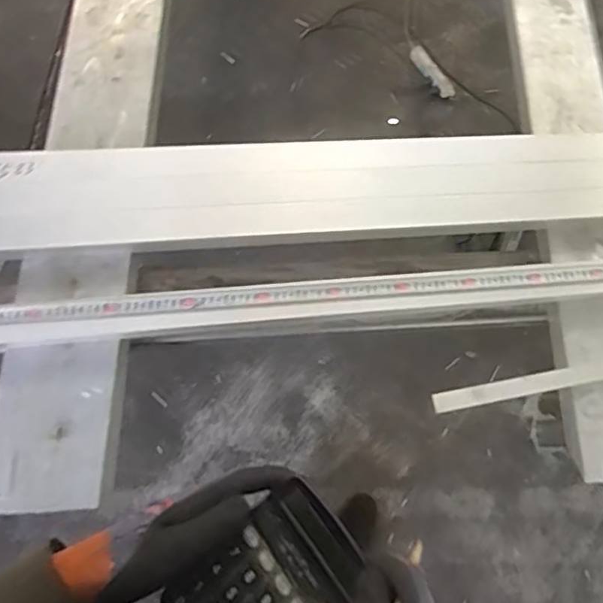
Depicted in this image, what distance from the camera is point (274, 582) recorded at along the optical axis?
0.510 meters

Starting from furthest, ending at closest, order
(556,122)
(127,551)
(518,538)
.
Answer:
(518,538)
(556,122)
(127,551)

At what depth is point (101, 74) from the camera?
93.2 cm

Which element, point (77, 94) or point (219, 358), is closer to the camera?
point (77, 94)

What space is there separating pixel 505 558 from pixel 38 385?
3.377ft

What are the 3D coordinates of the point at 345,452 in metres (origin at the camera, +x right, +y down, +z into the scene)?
(0.112, 0.327, 1.400)

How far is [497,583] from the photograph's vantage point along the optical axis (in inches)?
52.14

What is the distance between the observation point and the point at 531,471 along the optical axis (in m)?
1.361

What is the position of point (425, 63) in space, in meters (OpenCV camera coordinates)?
(0.358, -0.692, 1.534)

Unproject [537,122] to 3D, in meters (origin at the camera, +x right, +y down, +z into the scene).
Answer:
(0.412, -0.311, 0.914)

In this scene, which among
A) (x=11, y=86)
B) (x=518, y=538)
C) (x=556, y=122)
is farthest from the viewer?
(x=11, y=86)

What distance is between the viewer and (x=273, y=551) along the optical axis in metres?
0.514

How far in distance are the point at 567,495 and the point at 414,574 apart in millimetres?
1039

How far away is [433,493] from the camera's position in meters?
1.381

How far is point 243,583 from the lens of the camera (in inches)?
20.12

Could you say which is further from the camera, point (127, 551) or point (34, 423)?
point (34, 423)

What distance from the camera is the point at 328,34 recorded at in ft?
5.256

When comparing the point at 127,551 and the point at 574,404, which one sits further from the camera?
the point at 574,404

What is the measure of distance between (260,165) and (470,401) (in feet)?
1.495

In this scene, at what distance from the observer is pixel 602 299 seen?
839 millimetres

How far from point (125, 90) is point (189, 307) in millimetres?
380

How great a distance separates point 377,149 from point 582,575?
3.544 ft

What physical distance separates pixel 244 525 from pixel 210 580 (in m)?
0.044
